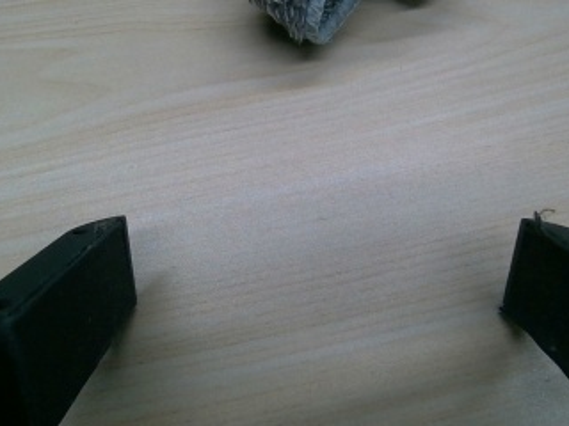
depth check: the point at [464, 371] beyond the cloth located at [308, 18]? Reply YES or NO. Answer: NO
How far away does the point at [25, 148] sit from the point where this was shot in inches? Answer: 4.8
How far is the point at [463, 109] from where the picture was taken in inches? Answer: 4.9
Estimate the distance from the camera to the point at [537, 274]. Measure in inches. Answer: 3.0
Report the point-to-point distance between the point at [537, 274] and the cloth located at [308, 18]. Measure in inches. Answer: 3.6
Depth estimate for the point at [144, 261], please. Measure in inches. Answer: 4.1
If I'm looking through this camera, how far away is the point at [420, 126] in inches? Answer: 4.8
